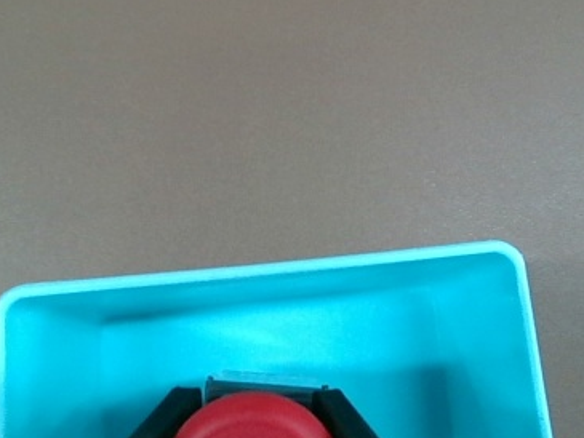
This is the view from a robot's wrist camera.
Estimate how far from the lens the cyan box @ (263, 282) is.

I'd estimate 7.4 inches.

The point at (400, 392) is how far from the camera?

The depth is 9.1 inches.

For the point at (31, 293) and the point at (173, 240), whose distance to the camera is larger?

The farther one is the point at (173, 240).

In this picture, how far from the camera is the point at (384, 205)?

Depth: 9.4 inches.

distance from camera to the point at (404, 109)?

Close to 9.7 inches.

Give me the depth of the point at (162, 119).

Its depth is about 9.5 inches.

